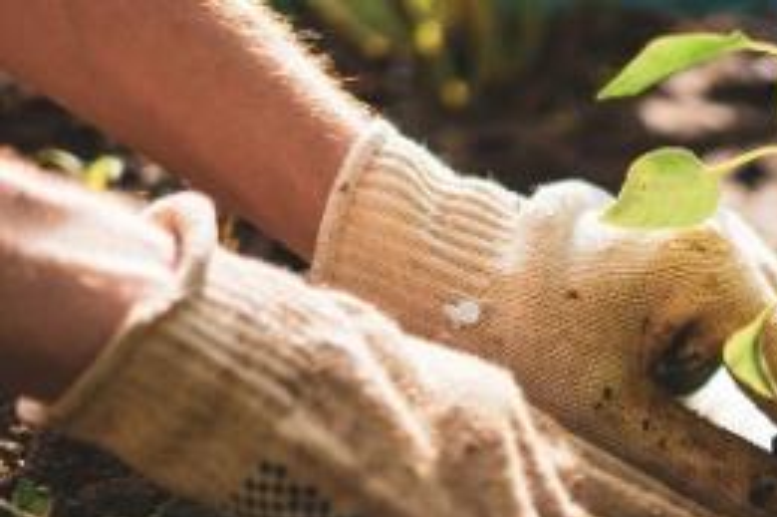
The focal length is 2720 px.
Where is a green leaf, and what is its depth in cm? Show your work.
Position in the image: (670, 61)
Endpoints: (599, 94), (742, 34)
Apparent span = sqrt((742 - 599)^2 + (94 - 34)^2) = 155 px
True span ≈ 4.3 cm
Depth = focal length * true span / apparent span = 2720 * 4.3 / 155 = 75.5 cm
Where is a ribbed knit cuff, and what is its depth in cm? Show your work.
Position in the image: (186, 369)
Endpoints: (138, 467), (243, 261)
Apparent span = sqrt((243 - 138)^2 + (467 - 261)^2) = 231 px
True span ≈ 6.3 cm
Depth = focal length * true span / apparent span = 2720 * 6.3 / 231 = 74.2 cm
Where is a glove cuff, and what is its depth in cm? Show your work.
Position in the image: (413, 231)
Endpoints: (336, 180), (491, 282)
Apparent span = sqrt((491 - 336)^2 + (282 - 180)^2) = 186 px
True span ≈ 5.9 cm
Depth = focal length * true span / apparent span = 2720 * 5.9 / 186 = 86.3 cm
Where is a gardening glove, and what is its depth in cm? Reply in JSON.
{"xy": [626, 336], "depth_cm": 85.3}
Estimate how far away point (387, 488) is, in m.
0.739
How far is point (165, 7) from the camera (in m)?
0.890
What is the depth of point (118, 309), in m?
0.746
